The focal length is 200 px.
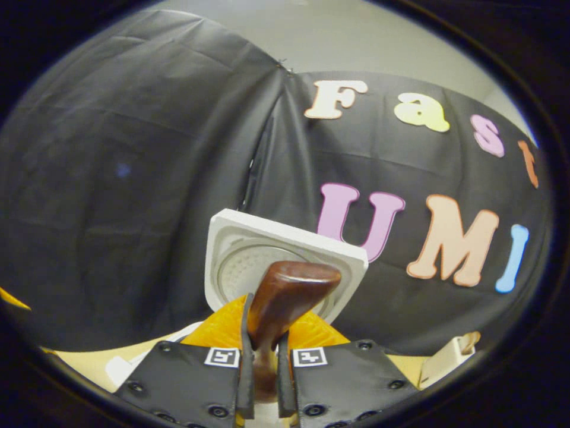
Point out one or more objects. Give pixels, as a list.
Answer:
- chopstick holder (444,359)

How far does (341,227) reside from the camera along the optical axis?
59.9 cm

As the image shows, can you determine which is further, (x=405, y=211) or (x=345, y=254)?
(x=405, y=211)

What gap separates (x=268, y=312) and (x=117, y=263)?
0.718 metres

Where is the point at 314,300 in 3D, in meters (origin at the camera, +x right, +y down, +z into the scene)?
(0.013, 0.038, 0.068)

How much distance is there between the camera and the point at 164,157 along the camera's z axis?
0.533 meters

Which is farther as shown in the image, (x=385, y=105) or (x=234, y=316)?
(x=385, y=105)

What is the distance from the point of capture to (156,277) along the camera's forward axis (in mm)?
618

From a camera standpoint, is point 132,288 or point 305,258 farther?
point 132,288

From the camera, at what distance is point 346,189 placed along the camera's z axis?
0.601 meters

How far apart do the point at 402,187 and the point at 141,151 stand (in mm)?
846

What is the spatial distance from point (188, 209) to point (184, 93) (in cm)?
51.4

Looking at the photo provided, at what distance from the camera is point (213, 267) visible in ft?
0.752

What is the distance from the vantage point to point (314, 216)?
650 mm

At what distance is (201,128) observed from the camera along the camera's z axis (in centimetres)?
61.5

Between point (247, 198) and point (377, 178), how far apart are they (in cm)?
47.8

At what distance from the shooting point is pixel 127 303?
49.9cm

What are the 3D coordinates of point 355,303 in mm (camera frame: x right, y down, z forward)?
(246, 336, 548)
